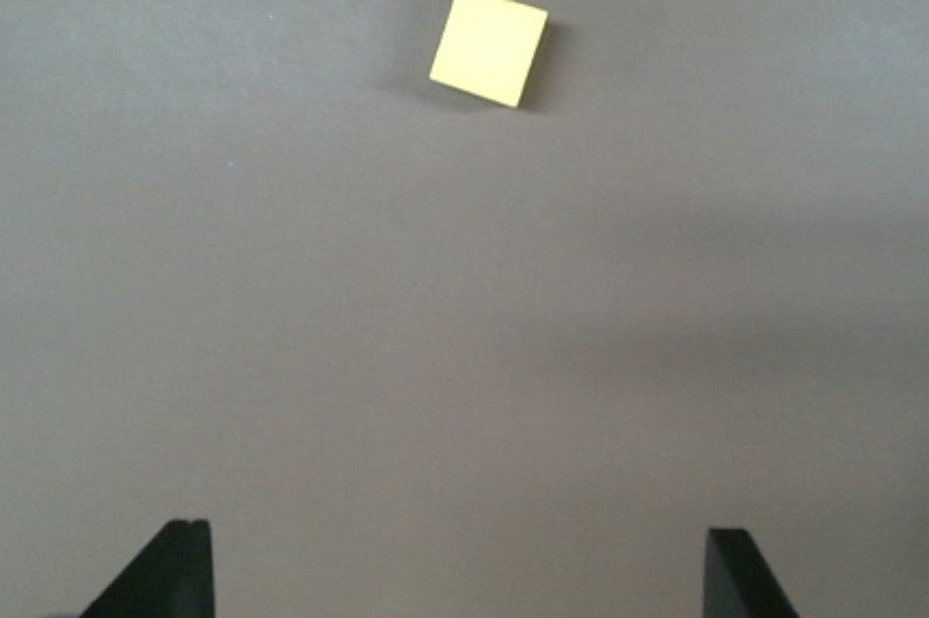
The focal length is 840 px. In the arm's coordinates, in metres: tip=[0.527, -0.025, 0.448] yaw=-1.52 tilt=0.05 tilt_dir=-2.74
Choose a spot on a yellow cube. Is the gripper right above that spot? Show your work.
Yellow cube: at (493, 35)
Going straight down, the gripper lands at: (487, 255)
Gap right in the image ~ 0.008 m
Gap up in the image ~ 0.149 m
Image right, in the arm's axes = (cos(yaw), sin(yaw)) = (cos(-1.52), sin(-1.52)) = (0.051, -0.999)
Image up, in the arm's axes = (-sin(yaw), cos(yaw)) = (0.999, 0.051)
Move = gap right * image right + gap up * image up = 0.008 * (0.051, -0.999) + 0.149 * (0.999, 0.051) = (0.149, 0.000) m
Goal = tip + move = (0.527, -0.025) + (0.149, 0.000) = (0.676, -0.025) m
Length of the move = sqrt(0.149**2 + 0.000**2) = 0.149 m
Lined up (within 0.02 m)? 0.149 >= 0.02, so no
